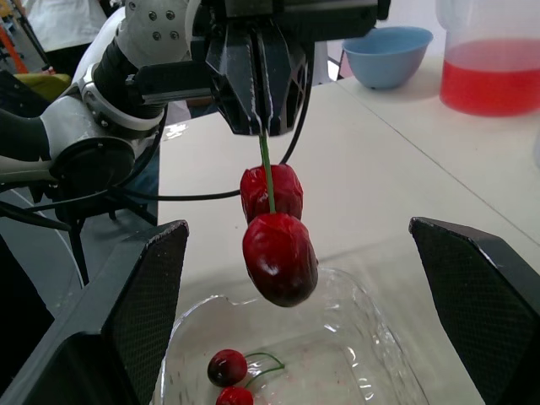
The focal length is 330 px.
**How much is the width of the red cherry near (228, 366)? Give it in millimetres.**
31

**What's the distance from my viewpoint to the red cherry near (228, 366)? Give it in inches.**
10.3

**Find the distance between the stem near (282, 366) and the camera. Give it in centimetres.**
27.6

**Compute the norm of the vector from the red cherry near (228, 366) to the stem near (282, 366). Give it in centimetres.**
4.6

